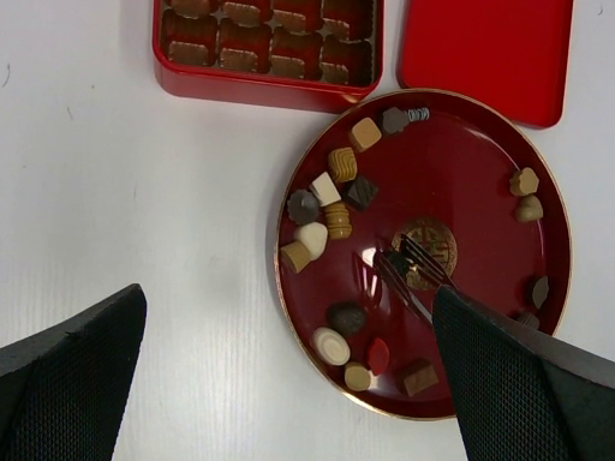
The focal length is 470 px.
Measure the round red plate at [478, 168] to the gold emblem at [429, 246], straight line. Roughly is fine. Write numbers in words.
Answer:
ten centimetres
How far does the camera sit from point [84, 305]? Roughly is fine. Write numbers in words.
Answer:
thirty-seven centimetres
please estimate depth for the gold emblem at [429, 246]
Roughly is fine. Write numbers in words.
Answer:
forty-five centimetres
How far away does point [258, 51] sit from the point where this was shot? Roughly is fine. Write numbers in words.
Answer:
forty-two centimetres
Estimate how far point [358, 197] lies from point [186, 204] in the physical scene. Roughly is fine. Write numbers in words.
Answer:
fifteen centimetres
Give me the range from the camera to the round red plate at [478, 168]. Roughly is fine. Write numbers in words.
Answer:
forty-seven centimetres
